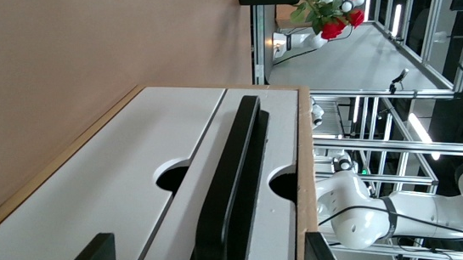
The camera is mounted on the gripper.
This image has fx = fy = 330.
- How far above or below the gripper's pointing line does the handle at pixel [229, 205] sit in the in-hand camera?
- The vertical component of the handle at pixel [229, 205]'s offset from the gripper axis, in the wrist image, is 0.6 inches up.
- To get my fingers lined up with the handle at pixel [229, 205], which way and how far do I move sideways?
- To be in line with the handle at pixel [229, 205], the fingertips should slide 0.4 inches to the right.
